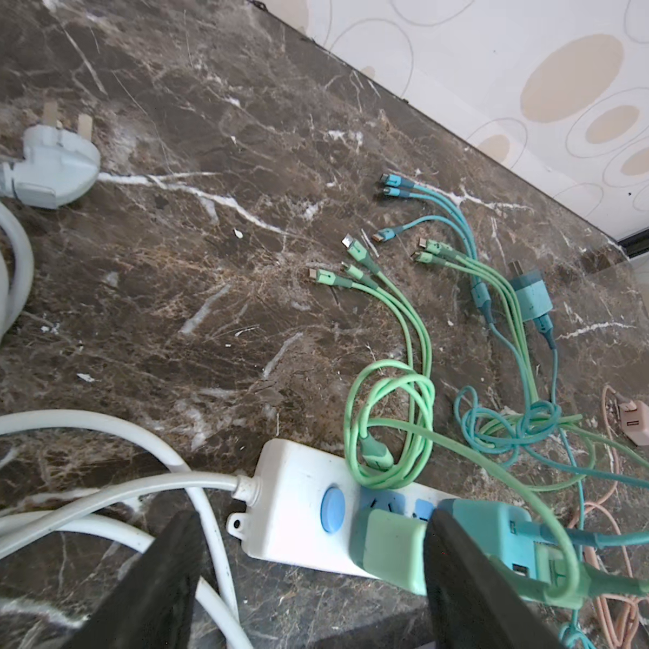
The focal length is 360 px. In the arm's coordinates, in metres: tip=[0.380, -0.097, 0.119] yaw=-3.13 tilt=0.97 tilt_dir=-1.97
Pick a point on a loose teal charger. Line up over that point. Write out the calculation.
Loose teal charger: pixel (530, 295)
Where the gripper would land: (194, 512)
Gap right in the image ≈ 0.317 m
Gap up in the image ≈ 0.182 m
Image right, in the arm's axes = (cos(yaw), sin(yaw)) = (cos(-3.13), sin(-3.13)) = (-1.000, -0.012)
Image up, in the arm's axes = (-sin(yaw), cos(yaw)) = (0.012, -1.000)
Move = gap right × image right + gap up × image up = 0.317 × (-1.000, -0.012) + 0.182 × (0.012, -1.000) = (-0.315, -0.186) m
Target = tip + move = (0.380, -0.097) + (-0.315, -0.186) = (0.065, -0.283) m
Length of the move = √((-0.315)² + (-0.186)²) = 0.366 m
Lined up before moving (within 0.02 m)? 0.366 ≥ 0.02, so no
